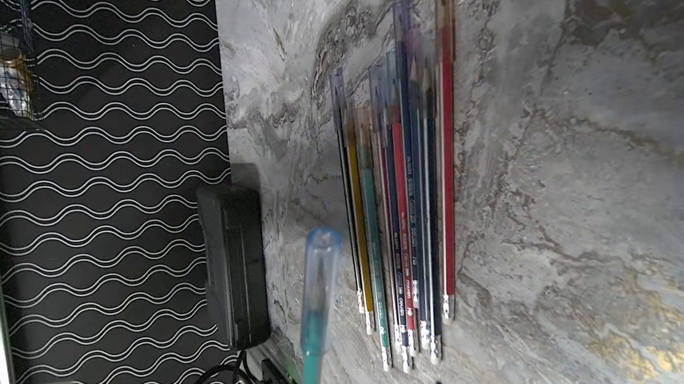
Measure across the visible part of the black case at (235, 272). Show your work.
Real size ~ 23.3 cm
Edges: (227, 185), (242, 349)
Size in pixels = sqrt((242 - 227)**2 + (349 - 185)**2) = 165 px
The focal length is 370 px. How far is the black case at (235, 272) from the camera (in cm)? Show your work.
Depth = focal length * real size / size in pixels = 370 * 23.3 / 165 = 52.2 cm
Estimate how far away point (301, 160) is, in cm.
42.1
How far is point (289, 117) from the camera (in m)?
0.436
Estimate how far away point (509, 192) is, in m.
0.194
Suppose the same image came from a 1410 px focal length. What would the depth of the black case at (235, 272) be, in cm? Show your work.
Depth = focal length * real size / size in pixels = 1410 * 23.3 / 165 = 199.1 cm
